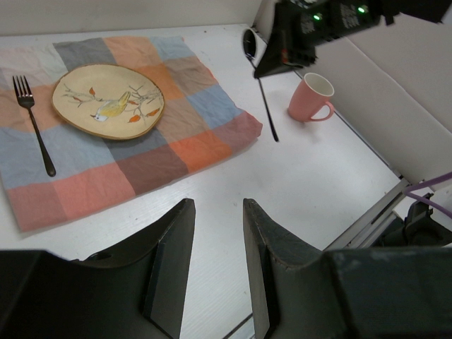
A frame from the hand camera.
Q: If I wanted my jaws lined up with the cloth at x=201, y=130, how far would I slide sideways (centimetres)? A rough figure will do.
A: 5cm to the left
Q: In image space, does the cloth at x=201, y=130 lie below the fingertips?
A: no
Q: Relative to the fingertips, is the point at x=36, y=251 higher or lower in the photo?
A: lower
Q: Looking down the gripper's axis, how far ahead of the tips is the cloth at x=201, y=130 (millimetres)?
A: roughly 351mm
